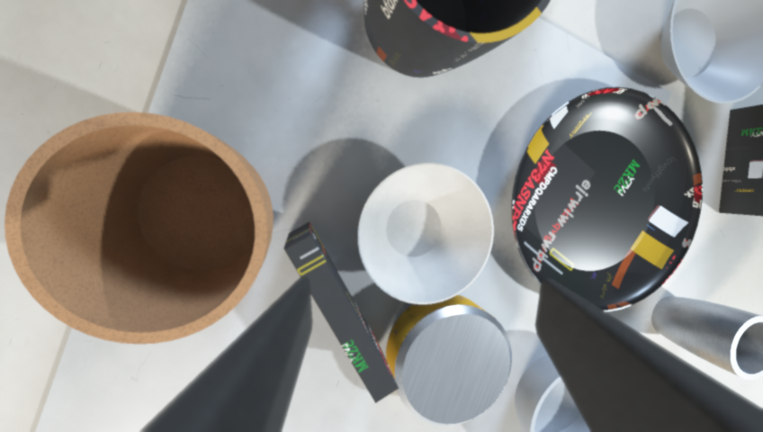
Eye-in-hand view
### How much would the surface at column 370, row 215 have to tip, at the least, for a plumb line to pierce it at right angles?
54°

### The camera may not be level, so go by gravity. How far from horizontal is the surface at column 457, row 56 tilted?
87°

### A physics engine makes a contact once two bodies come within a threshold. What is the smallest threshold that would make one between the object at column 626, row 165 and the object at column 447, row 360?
4.3 cm

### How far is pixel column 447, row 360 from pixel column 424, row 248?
7.6 cm

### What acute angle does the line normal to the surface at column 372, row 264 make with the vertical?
57°

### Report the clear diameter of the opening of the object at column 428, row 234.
8.7 cm

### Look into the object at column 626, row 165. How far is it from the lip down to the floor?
1.6 cm

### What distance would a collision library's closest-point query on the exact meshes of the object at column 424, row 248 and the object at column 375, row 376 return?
1.7 cm

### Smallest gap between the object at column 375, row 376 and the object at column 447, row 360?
0.4 cm

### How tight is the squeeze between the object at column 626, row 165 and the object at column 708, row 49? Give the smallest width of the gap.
1.7 cm

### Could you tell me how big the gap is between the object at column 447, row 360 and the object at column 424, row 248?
0.8 cm

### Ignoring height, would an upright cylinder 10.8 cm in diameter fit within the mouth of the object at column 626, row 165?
Yes

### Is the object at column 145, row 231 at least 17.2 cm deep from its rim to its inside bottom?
No

